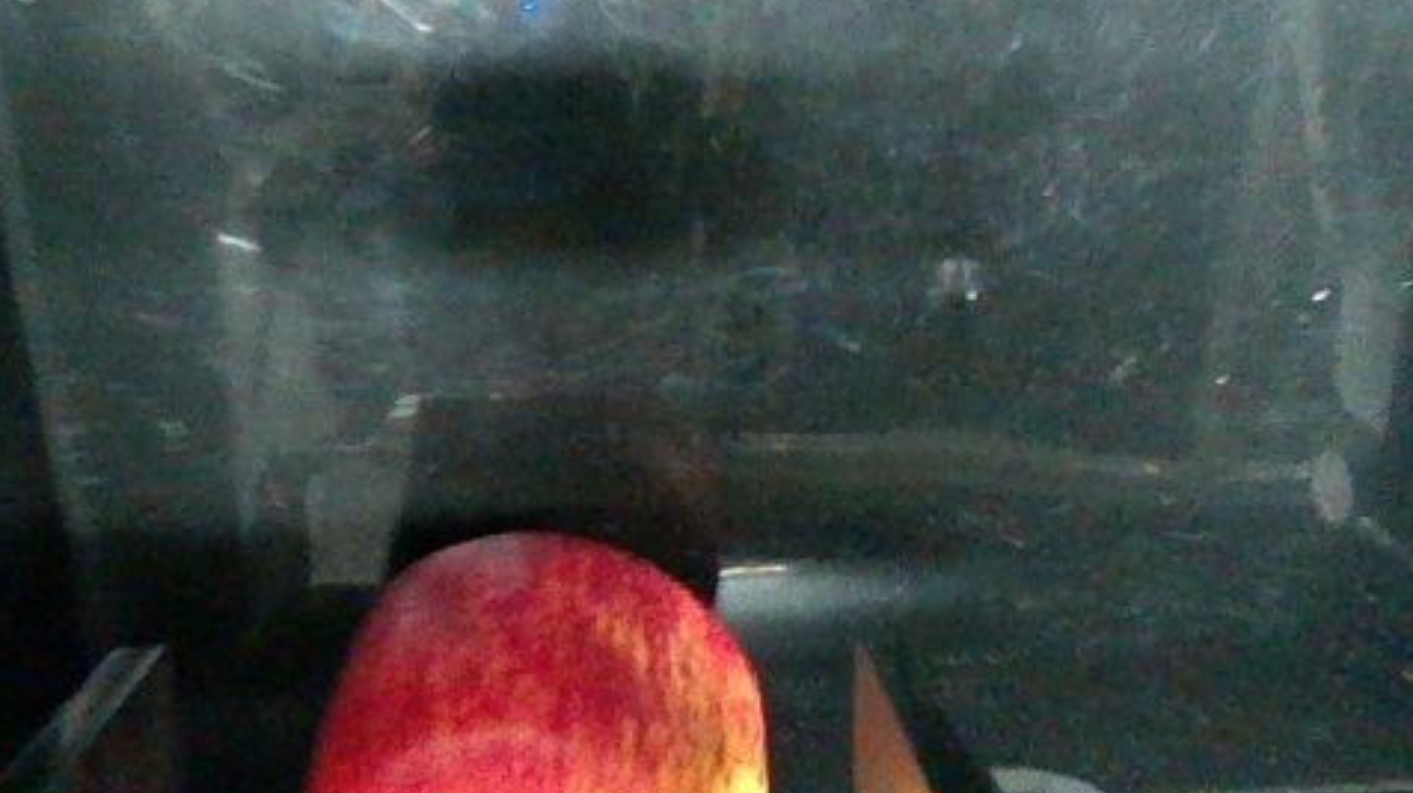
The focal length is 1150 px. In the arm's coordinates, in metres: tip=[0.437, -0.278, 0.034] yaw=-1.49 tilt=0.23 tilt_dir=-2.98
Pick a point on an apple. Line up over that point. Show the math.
Apple: pixel (541, 761)
Going straight down, the gripper lands at: (521, 667)
Gap right in the image ≈ 0.003 m
Gap up in the image ≈ 0.002 m
Image right, in the arm's axes = (cos(yaw), sin(yaw)) = (cos(-1.49), sin(-1.49)) = (0.081, -0.997)
Image up, in the arm's axes = (-sin(yaw), cos(yaw)) = (0.997, 0.081)
Move = gap right × image right + gap up × image up = 0.003 × (0.081, -0.997) + 0.002 × (0.997, 0.081) = (0.002, -0.003) m
New position = tip + move = (0.437, -0.278) + (0.002, -0.003) = (0.439, -0.281) m
Distance to move = √(0.002² + (-0.003)²) = 0.004 m
Already lined up (within 0.02 m)? 0.004 < 0.02, so yes
